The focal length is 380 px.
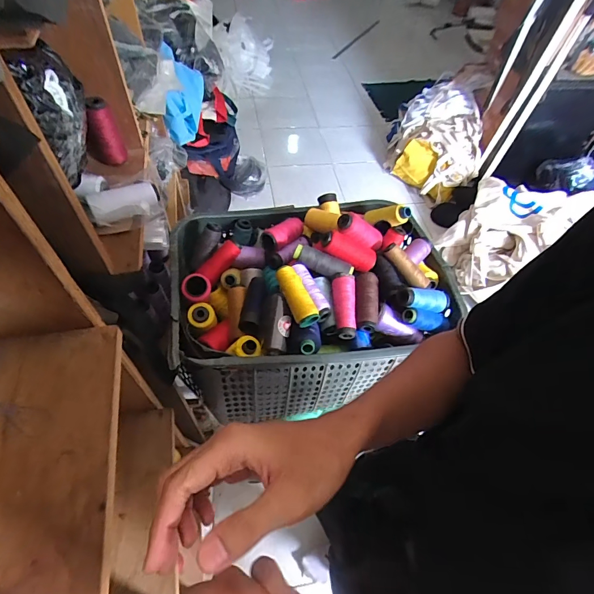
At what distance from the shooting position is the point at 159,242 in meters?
0.81

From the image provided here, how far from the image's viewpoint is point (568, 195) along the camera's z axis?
1.73 metres

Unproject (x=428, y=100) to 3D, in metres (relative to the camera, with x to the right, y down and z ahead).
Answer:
(0.707, -1.061, 2.021)

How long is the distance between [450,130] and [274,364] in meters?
1.80

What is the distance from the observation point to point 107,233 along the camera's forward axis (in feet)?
1.96

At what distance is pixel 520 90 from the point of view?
1657 mm

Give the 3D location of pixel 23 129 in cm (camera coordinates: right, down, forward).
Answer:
(-25.8, -15.8, 35.4)

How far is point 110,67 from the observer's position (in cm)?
59.8

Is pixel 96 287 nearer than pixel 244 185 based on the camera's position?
Yes

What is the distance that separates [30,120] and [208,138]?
3.723 feet

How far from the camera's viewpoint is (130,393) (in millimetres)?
695

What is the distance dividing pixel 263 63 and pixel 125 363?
99.65 inches

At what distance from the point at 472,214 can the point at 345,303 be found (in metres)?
1.33

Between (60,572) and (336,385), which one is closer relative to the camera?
(60,572)

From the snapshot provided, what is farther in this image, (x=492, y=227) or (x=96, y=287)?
(x=492, y=227)

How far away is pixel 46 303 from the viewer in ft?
1.36

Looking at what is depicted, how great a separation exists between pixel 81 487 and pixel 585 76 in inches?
87.41

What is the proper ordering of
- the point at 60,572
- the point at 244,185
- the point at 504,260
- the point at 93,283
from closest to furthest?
the point at 60,572, the point at 93,283, the point at 504,260, the point at 244,185

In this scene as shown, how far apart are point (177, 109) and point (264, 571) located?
3.513 feet

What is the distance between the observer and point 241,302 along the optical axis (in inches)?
28.02

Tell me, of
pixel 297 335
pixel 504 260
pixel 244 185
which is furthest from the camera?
pixel 244 185

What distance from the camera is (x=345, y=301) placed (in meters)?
0.68

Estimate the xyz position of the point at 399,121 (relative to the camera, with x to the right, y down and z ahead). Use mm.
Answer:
(596, -1026, 2188)
